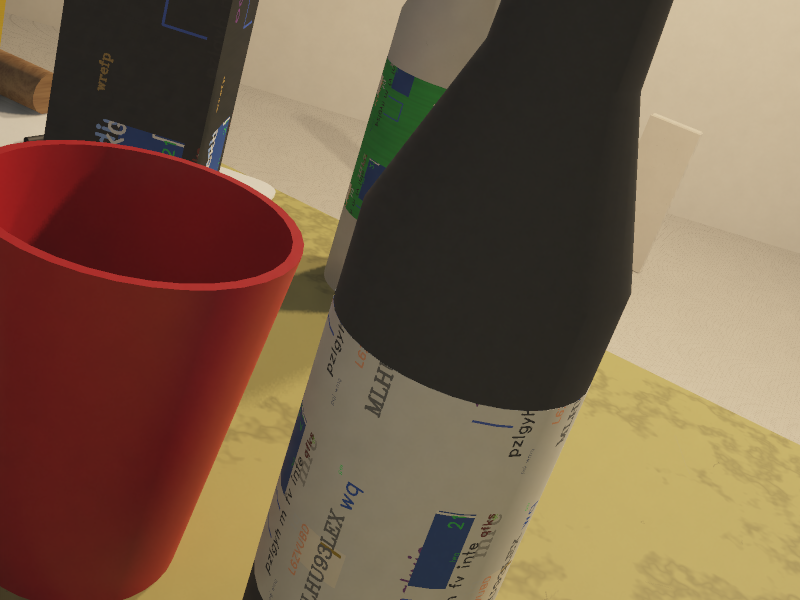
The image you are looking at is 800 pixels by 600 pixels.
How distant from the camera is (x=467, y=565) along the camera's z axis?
0.695ft

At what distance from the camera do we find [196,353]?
22.7 centimetres

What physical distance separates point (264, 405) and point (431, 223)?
0.691 feet

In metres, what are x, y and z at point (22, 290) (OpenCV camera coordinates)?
(-0.082, -0.002, 0.213)

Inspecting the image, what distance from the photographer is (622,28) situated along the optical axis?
0.17 m

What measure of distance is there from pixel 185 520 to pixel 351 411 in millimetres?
98

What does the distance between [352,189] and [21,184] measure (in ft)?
0.75

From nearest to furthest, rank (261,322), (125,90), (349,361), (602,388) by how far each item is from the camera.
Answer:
(349,361) → (261,322) → (125,90) → (602,388)

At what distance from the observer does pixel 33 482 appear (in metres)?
0.24

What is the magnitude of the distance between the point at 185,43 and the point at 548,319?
0.30m

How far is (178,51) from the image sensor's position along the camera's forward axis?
437mm

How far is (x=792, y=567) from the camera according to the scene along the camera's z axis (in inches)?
15.28

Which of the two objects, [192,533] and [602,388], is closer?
[192,533]

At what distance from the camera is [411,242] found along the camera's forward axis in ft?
0.61

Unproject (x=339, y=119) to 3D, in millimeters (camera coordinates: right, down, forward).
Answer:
(-217, -646, 3496)

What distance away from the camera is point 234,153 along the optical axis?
112.30 inches

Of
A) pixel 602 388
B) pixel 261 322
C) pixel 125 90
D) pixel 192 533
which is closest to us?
pixel 261 322

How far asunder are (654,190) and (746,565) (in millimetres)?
2611

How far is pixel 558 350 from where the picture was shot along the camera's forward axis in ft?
0.62

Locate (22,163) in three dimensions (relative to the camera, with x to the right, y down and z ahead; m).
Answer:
(-0.100, -0.036, 0.258)

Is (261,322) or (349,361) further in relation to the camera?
(261,322)

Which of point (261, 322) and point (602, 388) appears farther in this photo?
point (602, 388)

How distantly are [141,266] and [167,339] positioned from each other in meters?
0.08
